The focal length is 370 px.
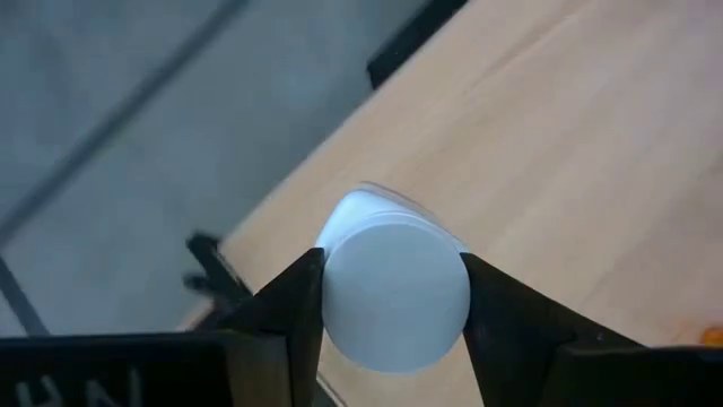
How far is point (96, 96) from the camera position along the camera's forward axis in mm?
1289

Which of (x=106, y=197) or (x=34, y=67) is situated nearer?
(x=106, y=197)

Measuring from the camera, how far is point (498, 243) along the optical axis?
0.226m

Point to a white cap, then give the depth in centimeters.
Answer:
(393,296), 8.5 centimeters

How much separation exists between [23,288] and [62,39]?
916 mm

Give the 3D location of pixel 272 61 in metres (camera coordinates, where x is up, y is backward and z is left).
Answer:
(0.490, -1.221, 0.307)

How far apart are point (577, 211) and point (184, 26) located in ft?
4.840

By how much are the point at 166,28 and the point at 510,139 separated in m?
1.467

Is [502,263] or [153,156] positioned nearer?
[502,263]

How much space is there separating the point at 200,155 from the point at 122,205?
30.5cm

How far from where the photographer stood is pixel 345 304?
0.280 feet

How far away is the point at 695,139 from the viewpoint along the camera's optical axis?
0.721 ft

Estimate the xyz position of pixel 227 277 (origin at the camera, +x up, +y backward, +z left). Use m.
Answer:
(-0.046, -0.244, 0.091)

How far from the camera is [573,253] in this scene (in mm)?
218

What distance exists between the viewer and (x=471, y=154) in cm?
23.9

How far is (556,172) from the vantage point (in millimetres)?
229

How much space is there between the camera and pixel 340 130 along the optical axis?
25.7cm
